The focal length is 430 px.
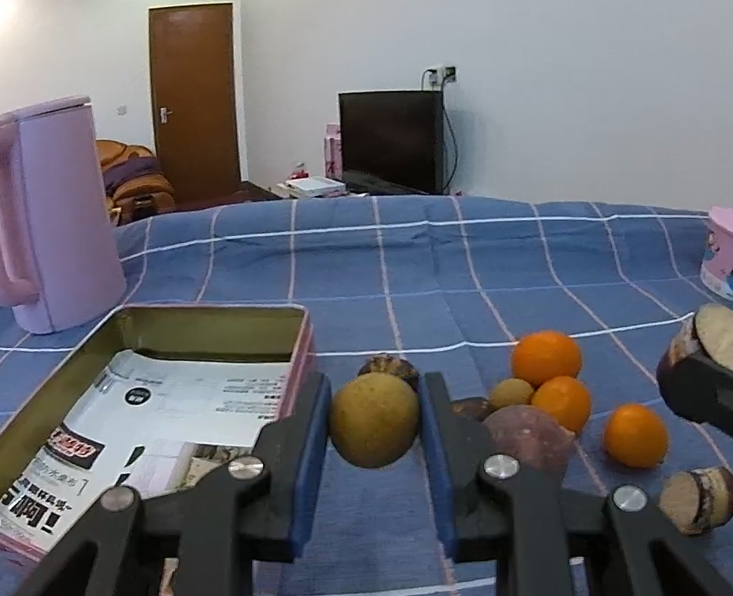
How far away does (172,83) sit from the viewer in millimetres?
3513

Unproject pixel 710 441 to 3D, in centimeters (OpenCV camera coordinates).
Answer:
(21.3, 9.3, 19.1)

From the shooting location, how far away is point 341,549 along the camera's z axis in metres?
0.167

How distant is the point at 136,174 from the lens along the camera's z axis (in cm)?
301.6

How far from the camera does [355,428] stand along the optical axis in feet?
0.349

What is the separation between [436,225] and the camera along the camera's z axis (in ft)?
1.446

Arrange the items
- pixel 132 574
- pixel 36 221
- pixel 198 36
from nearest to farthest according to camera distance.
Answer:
pixel 132 574
pixel 36 221
pixel 198 36

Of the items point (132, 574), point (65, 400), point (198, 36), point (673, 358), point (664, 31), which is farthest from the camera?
point (198, 36)

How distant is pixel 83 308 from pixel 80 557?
37.8 centimetres

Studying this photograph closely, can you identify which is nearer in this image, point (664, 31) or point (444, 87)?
point (664, 31)

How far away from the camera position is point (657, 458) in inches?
7.06

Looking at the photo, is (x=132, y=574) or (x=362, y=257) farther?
(x=362, y=257)

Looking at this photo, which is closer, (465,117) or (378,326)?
(378,326)

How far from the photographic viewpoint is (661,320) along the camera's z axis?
0.325 m

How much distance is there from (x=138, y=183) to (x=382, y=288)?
3173 mm

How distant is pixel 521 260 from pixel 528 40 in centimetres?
123.6

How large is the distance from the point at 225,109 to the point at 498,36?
3382 millimetres

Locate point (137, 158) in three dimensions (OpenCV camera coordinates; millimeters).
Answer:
(-1910, -1134, 3058)

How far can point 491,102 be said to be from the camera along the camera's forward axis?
1465 mm

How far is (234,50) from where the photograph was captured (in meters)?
3.715

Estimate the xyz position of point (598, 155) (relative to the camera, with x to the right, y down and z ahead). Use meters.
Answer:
(0.733, -0.442, 1.157)

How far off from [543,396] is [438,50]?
5.885ft

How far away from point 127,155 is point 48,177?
361.5 centimetres
